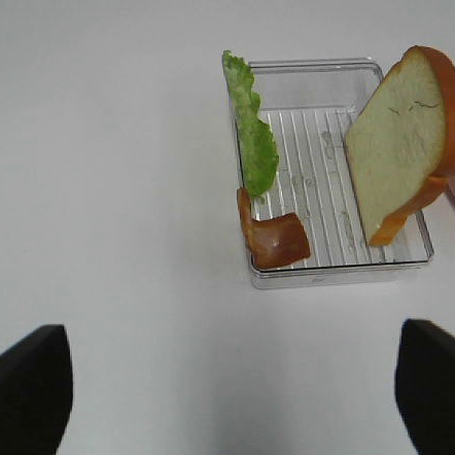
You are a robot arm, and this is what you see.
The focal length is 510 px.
Prompt: How far away is the pale top bread slice @ (407, 141) from the hand's fingertips? No need to be exact. Don't use digits.
Response: twenty-eight centimetres

